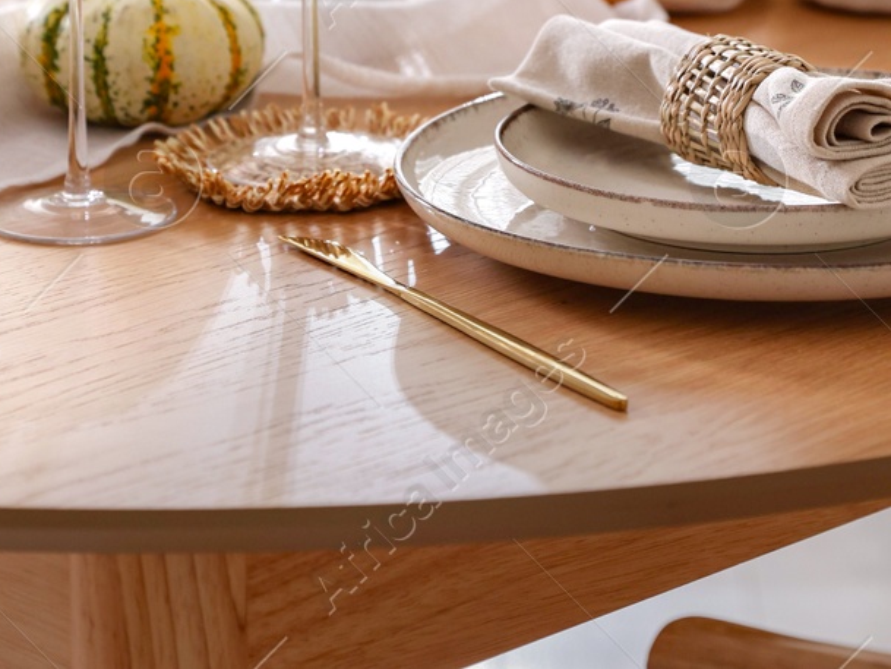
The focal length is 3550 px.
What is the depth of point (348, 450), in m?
1.159
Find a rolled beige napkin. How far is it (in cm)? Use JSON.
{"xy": [782, 110], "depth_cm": 125.7}
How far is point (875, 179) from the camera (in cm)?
124.7
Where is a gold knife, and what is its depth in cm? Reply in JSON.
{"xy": [461, 321], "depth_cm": 125.3}
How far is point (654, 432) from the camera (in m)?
1.170
